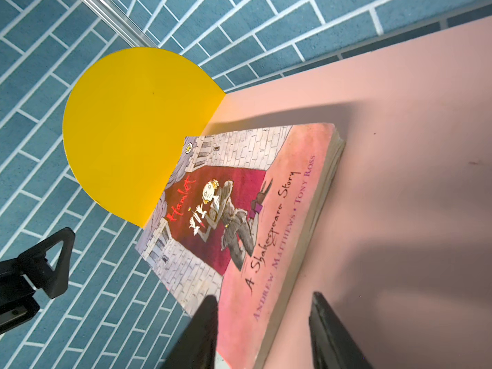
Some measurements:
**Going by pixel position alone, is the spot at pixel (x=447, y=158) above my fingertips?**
Yes.

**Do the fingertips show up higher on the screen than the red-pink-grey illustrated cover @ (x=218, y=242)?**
No.

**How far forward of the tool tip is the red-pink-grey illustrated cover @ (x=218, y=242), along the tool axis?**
6.3 centimetres.

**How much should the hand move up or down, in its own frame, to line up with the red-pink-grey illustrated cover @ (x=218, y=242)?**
It's 2.8 centimetres down.

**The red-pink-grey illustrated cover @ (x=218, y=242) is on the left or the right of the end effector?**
Easy: left.

